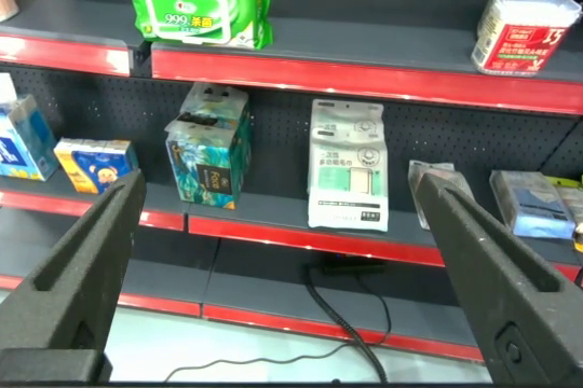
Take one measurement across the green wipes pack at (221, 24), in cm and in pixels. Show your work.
Real size ≈ 19.0 cm
Edge pixels: (136, 24), (268, 24)
Size in pixels = 268 - 136 = 132 px
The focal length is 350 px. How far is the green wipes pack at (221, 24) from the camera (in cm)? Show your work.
Depth = focal length · real size / size in pixels = 350 · 19.0 / 132 = 50.4 cm
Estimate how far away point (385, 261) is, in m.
1.154
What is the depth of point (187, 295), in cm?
105.7
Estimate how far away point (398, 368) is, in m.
1.056
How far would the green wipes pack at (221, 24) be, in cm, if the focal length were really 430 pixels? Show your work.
Depth = focal length · real size / size in pixels = 430 · 19.0 / 132 = 61.9 cm
